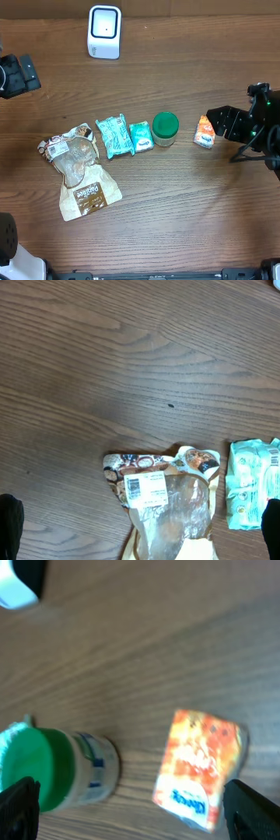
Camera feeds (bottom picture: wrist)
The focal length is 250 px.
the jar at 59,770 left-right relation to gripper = Left.
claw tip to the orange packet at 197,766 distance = 97 mm.
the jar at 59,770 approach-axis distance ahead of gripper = 72 mm.
